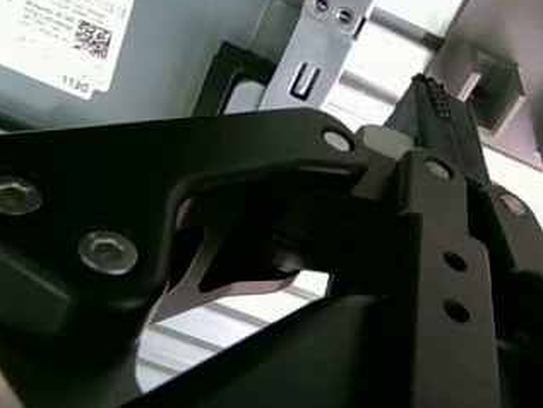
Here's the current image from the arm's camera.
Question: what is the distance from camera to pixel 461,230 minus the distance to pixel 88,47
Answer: About -10.6 centimetres.

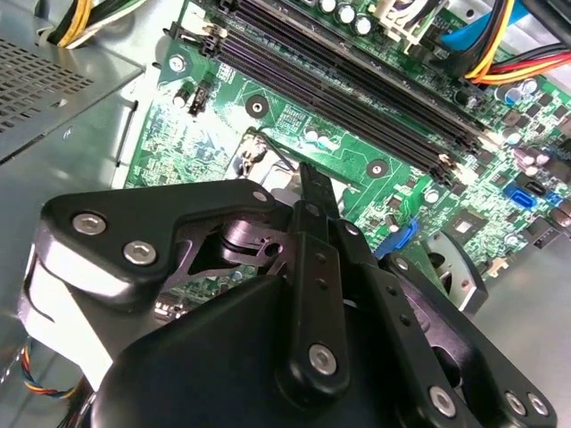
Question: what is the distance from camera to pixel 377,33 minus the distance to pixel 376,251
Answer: About -6.9 centimetres.

